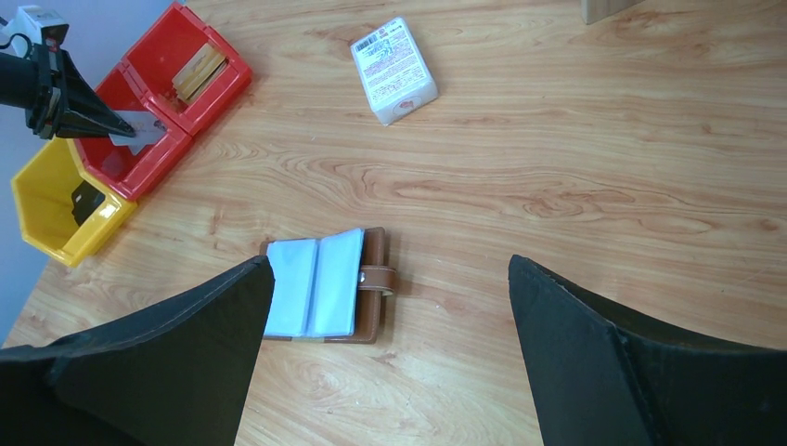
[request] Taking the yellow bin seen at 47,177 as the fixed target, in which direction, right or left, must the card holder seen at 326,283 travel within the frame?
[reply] left
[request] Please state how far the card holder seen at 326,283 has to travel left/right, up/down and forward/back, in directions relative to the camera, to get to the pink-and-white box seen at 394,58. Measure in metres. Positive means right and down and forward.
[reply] (0.065, -0.233, 0.052)
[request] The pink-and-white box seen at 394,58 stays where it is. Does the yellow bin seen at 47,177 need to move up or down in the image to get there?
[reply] up
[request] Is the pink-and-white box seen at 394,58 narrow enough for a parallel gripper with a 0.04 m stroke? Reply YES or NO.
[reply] NO
